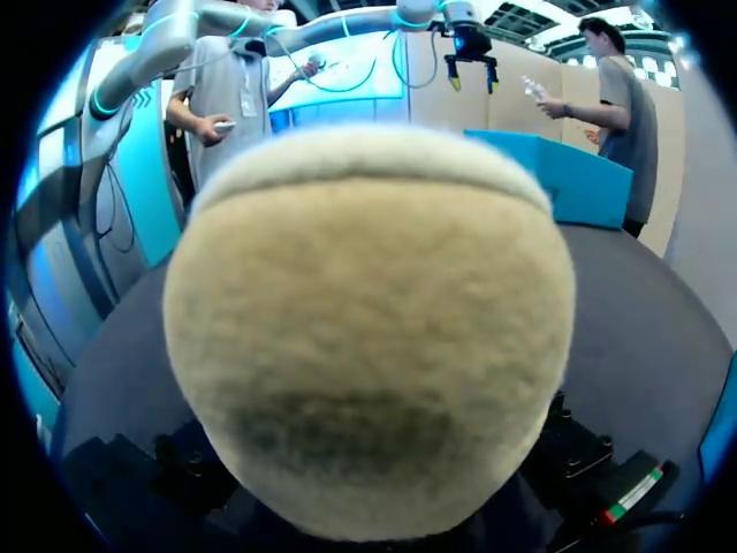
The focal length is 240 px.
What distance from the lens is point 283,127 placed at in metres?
1.491

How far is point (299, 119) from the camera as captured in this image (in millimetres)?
1501

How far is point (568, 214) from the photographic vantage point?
0.328 metres

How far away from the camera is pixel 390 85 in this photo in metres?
1.339

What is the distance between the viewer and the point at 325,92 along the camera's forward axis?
1341mm

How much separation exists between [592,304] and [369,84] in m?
1.894

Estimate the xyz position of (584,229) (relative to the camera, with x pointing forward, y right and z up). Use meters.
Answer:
(0.317, 0.357, 0.095)

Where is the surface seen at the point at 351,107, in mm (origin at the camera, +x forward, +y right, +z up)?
(1468, -248, 1321)

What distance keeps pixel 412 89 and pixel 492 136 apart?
155.7 centimetres

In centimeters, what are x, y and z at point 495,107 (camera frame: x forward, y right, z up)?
(143.9, 90.4, 143.0)

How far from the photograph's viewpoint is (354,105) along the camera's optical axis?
145.6cm

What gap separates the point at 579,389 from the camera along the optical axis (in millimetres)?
105

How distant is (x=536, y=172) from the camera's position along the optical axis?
0.295 metres

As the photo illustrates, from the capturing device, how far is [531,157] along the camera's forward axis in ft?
0.960

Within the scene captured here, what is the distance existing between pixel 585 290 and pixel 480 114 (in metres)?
1.981

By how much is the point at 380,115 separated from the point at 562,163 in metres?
1.687
